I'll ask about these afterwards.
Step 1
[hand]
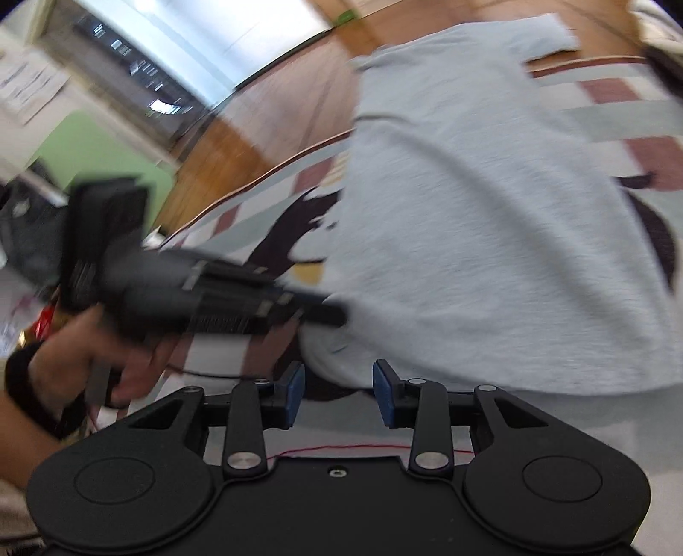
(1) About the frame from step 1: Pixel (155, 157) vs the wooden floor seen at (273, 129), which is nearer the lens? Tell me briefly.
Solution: Should be the wooden floor seen at (273, 129).
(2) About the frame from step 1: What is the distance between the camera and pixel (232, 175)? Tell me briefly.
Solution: Approximately 27.0 in.
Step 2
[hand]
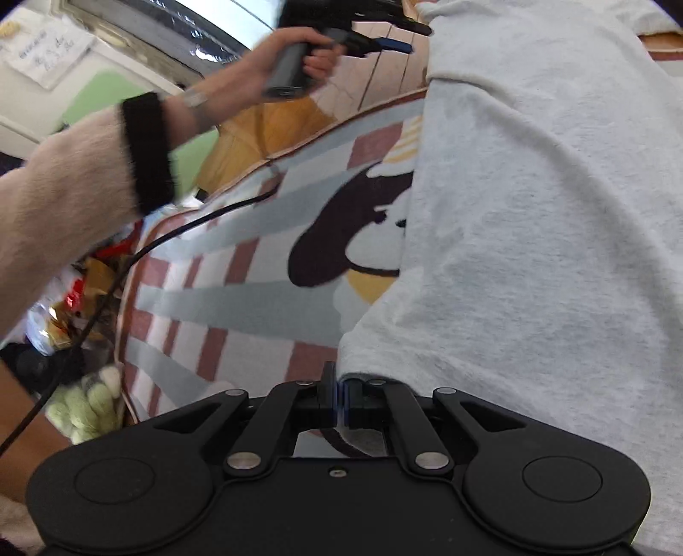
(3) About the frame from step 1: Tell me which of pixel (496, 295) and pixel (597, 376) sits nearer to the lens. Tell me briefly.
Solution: Pixel (597, 376), by the look of it.
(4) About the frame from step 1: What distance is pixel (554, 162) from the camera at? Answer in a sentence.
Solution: I'd estimate 8.1 in.
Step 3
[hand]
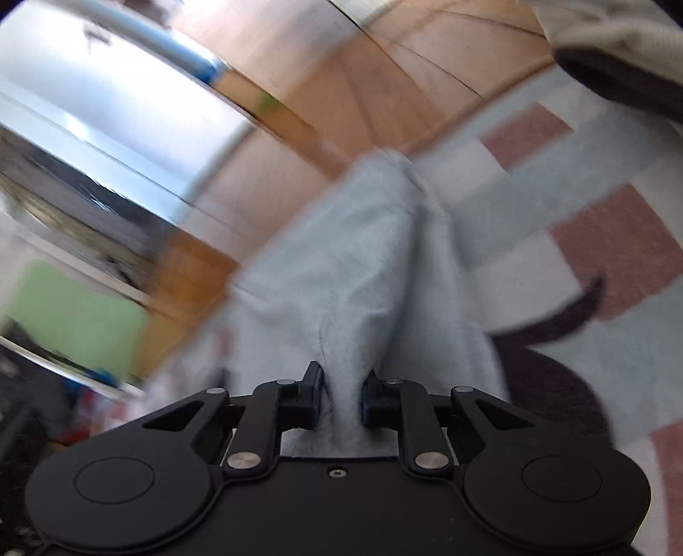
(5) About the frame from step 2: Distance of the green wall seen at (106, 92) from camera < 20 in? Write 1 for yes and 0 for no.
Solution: 0
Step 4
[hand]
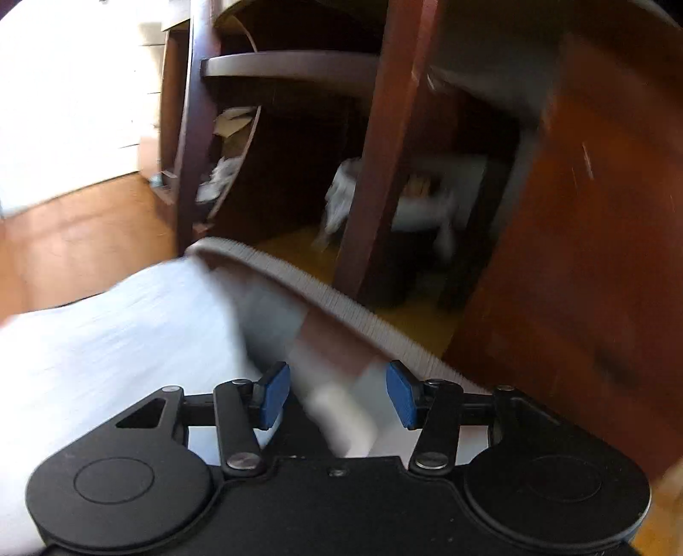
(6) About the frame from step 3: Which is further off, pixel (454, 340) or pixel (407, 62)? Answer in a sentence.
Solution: Pixel (407, 62) is farther.
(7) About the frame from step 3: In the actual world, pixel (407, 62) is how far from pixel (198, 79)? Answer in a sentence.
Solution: I get 41.4 in.
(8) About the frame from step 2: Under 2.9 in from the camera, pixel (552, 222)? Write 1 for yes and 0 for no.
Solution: 0
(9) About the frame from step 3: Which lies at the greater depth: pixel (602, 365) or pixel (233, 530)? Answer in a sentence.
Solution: Pixel (602, 365) lies farther out.
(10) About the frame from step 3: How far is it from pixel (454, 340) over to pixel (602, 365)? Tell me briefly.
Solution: Close to 3.1 in.
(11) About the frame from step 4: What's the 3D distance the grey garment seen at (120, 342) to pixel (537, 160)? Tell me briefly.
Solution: Roughly 12.6 in in a straight line.
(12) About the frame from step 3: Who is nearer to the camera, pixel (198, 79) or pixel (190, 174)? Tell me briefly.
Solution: Pixel (198, 79), it seems.
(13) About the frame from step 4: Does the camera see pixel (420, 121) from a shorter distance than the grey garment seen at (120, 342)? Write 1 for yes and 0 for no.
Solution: 0
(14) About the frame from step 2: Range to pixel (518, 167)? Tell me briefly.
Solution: Estimated at 7.5 in.
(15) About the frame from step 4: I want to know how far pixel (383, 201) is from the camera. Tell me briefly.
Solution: About 8.5 in from the camera.
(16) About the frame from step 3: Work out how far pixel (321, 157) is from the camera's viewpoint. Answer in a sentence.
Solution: I'd estimate 19.7 in.
